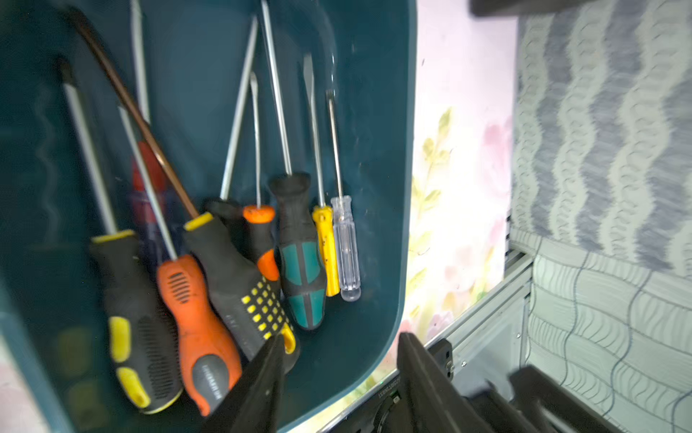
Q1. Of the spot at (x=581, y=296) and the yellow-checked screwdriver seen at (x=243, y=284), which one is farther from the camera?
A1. The spot at (x=581, y=296).

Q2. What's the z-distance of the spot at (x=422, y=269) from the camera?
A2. 25.6 cm.

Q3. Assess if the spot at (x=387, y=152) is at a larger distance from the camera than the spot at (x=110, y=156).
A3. Yes.

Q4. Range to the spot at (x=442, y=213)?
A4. 25.1 cm.

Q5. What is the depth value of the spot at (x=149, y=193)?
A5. 11.6 cm.

